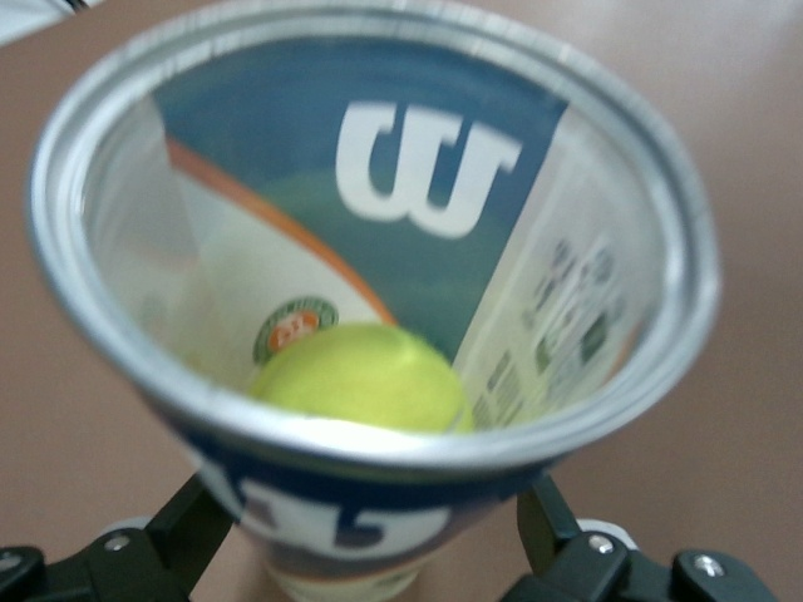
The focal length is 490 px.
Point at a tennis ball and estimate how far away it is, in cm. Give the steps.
Position in the image: (374, 375)
Opposite edges: (273, 357), (462, 389)
Apparent size = √((462 - 273)² + (389 - 357)²) = 192 px
Real size ≈ 6.0 cm
Distance from the camera = focal length × real size / apparent size = 490 × 6.0 / 192 = 15.3 cm
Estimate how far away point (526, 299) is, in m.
0.128
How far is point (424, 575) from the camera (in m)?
0.209
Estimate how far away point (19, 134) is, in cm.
33.6
